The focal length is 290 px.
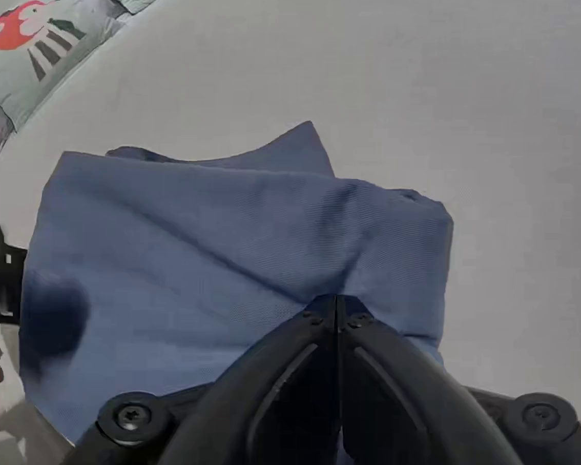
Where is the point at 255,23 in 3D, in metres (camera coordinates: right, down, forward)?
(-0.054, -0.250, 0.294)

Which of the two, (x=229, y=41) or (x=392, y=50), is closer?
(x=392, y=50)

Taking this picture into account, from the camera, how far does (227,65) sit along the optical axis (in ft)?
0.825

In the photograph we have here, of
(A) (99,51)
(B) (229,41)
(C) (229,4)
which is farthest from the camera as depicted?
(A) (99,51)

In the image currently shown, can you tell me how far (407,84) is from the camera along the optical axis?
16.9 cm

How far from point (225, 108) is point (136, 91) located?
175mm

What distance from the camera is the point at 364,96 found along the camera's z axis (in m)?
0.174

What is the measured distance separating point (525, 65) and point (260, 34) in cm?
27.0

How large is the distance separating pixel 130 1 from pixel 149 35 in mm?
515

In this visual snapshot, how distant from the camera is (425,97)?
159mm

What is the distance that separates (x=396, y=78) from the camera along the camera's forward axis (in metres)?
0.174

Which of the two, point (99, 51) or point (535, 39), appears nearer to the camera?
point (535, 39)

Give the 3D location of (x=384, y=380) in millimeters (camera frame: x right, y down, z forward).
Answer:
(23, 40, 69)

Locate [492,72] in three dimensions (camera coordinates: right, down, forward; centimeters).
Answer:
(14.4, -11.2, 15.2)

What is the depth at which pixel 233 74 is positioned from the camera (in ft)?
0.784

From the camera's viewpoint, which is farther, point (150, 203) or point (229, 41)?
point (229, 41)

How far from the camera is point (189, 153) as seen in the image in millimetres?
201

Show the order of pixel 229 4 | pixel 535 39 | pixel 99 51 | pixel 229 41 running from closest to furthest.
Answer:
1. pixel 535 39
2. pixel 229 41
3. pixel 229 4
4. pixel 99 51

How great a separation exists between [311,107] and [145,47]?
404 millimetres

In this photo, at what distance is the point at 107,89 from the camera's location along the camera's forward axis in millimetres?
344

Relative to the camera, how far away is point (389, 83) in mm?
174

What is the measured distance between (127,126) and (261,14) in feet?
0.727

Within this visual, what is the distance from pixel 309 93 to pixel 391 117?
6.5 cm
